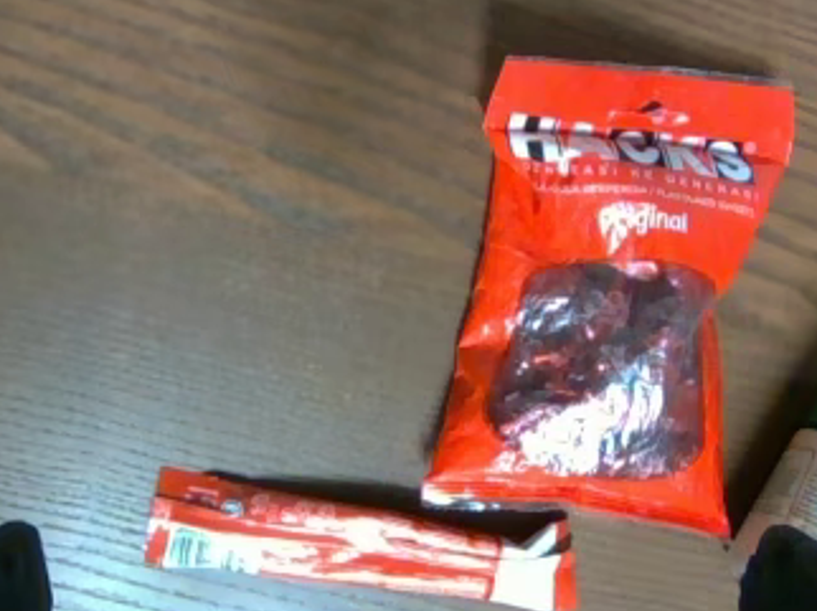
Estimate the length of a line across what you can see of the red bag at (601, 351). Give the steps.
True span ≈ 15.1 cm
Edge pixels: (576, 506), (648, 70)
Span in pixels = √((648 - 576)² + (506 - 70)²) = 442 px
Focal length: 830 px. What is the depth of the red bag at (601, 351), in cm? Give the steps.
Depth = focal length · true span / span in pixels = 830 · 15.1 / 442 = 28.4 cm
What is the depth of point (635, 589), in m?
0.31
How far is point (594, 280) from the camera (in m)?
0.28
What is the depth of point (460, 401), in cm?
29.1
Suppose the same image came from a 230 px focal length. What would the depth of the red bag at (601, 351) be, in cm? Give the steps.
Depth = focal length · true span / span in pixels = 230 · 15.1 / 442 = 7.9 cm
